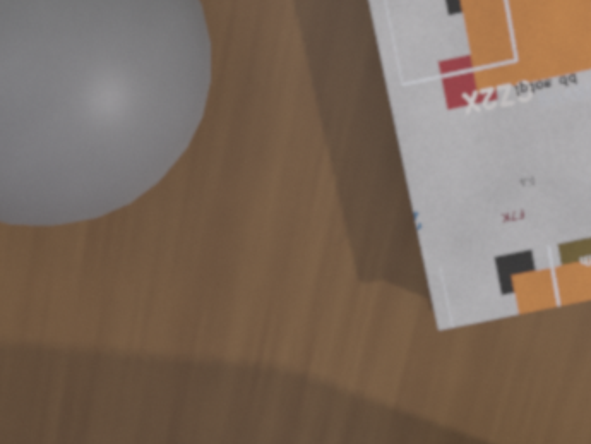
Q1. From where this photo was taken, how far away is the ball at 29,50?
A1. 17.9 cm

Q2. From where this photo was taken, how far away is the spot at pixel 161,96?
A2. 19.3 cm

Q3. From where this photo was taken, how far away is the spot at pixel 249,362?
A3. 26.2 cm

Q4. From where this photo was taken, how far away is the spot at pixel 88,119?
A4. 18.5 cm

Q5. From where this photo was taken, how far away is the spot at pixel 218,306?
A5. 25.8 cm

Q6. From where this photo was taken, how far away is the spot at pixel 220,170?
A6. 24.9 cm

